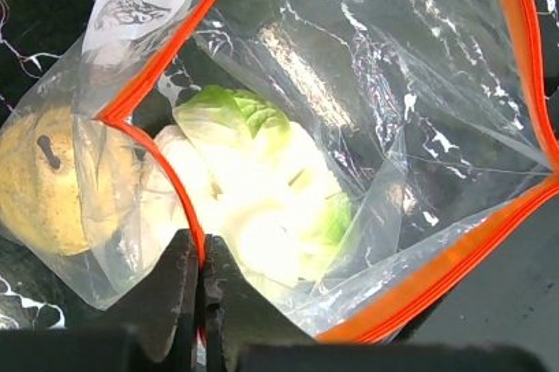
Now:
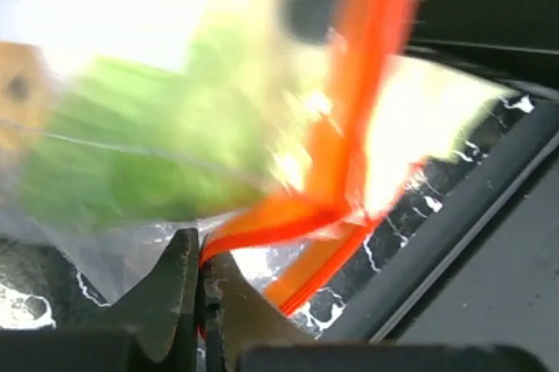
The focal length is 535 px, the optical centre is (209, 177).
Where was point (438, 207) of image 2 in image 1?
[434, 222]
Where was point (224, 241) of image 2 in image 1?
moved
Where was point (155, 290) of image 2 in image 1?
on the gripper
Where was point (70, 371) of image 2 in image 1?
on the gripper
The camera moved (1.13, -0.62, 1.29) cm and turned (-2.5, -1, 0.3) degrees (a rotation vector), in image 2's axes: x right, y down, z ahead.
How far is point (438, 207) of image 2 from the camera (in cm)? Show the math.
Match in image 1: (434, 222)
Lens distortion: small
Corrected for the turn = (434, 222) rotated by (2.5, 1, -0.3) degrees = (445, 198)
Disparity in y = 198 - 207 = -9 px, too small to triangulate
Estimated depth ~ 36.5 cm
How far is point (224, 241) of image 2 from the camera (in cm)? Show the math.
Match in image 1: it moved, so can't triangulate
Estimated depth ~ 12.1 cm
